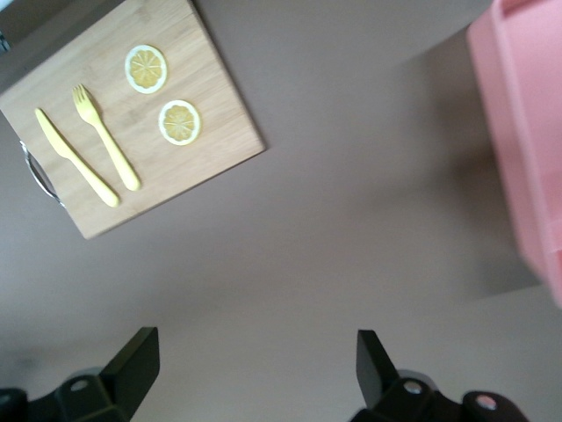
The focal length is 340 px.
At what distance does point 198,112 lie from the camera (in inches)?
17.61

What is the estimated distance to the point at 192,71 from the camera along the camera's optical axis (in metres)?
0.433

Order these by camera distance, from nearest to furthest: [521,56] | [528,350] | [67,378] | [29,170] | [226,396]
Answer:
[521,56], [528,350], [29,170], [226,396], [67,378]

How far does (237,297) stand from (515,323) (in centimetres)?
40.4

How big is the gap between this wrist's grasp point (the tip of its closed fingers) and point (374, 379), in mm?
62

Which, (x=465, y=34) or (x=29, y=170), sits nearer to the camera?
(x=465, y=34)

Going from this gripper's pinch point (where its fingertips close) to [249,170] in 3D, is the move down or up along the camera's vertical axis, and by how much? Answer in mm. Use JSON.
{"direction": "up", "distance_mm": 117}

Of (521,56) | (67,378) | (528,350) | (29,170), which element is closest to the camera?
(521,56)

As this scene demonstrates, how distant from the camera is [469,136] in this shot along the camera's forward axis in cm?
40.9

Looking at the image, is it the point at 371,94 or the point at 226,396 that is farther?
the point at 226,396

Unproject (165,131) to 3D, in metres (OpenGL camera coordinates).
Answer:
(-0.161, 0.110, -0.463)

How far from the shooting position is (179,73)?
0.437m

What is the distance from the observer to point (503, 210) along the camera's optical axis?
0.428 m

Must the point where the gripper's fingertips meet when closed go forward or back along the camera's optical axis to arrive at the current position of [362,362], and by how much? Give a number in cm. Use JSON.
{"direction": "back", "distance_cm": 2.4}

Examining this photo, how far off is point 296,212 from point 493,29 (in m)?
0.294

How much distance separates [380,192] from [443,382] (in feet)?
1.052

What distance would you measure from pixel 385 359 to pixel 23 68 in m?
0.608

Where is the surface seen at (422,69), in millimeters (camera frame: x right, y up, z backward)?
(164, 167, -396)

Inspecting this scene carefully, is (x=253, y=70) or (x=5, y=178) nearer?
(x=253, y=70)

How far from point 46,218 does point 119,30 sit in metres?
0.326

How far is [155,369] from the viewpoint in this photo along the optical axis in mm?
148

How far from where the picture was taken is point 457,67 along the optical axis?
388 mm

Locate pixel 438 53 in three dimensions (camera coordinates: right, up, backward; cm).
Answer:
(17.9, 18.3, -38.7)

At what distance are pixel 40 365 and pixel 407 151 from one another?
77.9 centimetres

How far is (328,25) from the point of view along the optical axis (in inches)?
15.67

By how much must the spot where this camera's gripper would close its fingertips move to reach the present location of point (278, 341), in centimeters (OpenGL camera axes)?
(0.4, -15.0, -38.6)

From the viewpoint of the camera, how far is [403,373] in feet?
1.731
